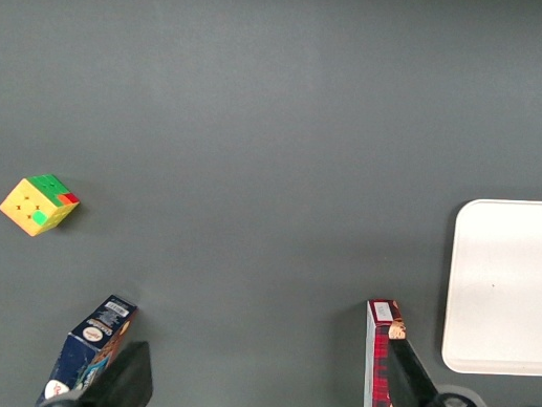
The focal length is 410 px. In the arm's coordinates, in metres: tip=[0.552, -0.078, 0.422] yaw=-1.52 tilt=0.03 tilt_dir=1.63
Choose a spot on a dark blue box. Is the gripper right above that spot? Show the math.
Dark blue box: pixel (89, 347)
Where the gripper would land: (293, 198)
Offset right in the image ≈ -0.252 m
Offset up in the image ≈ -0.167 m
Image right, in the arm's axes = (cos(yaw), sin(yaw)) = (cos(-1.52), sin(-1.52)) = (0.051, -0.999)
Image up, in the arm's axes = (-sin(yaw), cos(yaw)) = (0.999, 0.051)
Move = offset right × image right + offset up × image up = -0.252 × (0.051, -0.999) + (-0.167) × (0.999, 0.051) = (-0.180, 0.243) m
Goal = tip + move = (0.552, -0.078) + (-0.180, 0.243) = (0.372, 0.165) m
Length of the move = √((-0.180)² + 0.243²) = 0.302 m
Lined up (within 0.02 m)? 0.302 ≥ 0.02, so no
